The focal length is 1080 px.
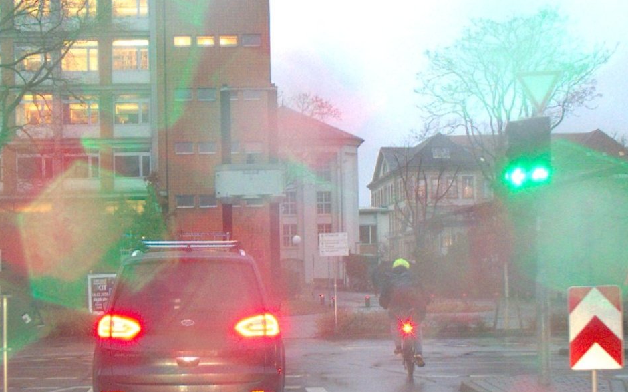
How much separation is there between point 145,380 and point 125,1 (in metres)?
3.64

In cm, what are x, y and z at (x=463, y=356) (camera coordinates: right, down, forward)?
(145, 149, 1052)

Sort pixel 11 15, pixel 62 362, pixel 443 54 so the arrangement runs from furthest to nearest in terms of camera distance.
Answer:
1. pixel 443 54
2. pixel 11 15
3. pixel 62 362

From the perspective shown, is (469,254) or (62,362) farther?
(469,254)

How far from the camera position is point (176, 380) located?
9.35 meters

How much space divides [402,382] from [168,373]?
97.7 inches

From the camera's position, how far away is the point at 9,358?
1091 centimetres

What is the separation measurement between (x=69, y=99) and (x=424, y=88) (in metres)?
5.04

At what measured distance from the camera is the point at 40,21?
410 inches

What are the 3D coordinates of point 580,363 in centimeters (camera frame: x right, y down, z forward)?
(253, 152, 1035)

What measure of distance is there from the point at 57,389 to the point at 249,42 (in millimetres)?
69954

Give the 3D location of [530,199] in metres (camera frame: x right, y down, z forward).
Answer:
(2.07, 0.04, 10.56)

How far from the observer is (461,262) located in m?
10.5

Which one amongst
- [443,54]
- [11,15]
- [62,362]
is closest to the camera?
[62,362]

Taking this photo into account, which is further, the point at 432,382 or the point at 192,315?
the point at 432,382

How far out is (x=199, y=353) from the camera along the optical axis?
941 cm

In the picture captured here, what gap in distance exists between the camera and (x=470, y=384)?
10522mm

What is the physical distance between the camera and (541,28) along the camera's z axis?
34.5ft

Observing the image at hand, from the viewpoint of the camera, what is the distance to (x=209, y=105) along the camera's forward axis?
251 ft

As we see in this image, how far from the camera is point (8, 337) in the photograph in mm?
11049

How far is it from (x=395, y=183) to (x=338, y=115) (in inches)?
44.1

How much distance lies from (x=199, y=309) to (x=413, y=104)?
533 centimetres

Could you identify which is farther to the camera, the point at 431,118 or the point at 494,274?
the point at 431,118
